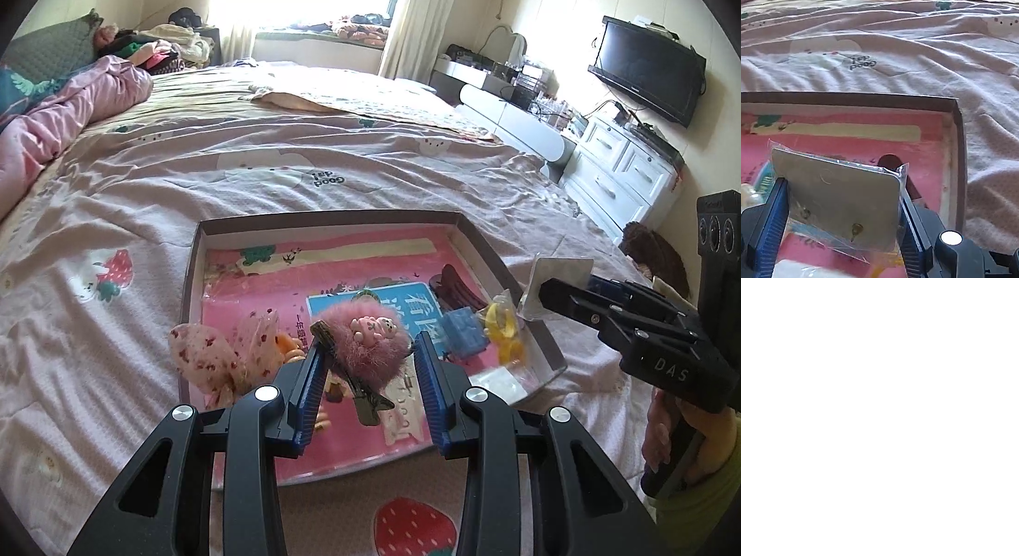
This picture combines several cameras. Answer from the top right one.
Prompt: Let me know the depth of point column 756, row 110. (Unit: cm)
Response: 34.7 cm.

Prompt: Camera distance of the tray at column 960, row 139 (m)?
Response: About 0.248 m from the camera.

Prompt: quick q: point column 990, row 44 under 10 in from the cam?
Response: nope

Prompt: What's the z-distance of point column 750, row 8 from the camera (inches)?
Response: About 32.9 in.

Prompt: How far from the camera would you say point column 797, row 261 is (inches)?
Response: The depth is 8.1 in.

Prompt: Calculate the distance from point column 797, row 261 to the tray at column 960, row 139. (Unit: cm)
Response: 18.2 cm or so.

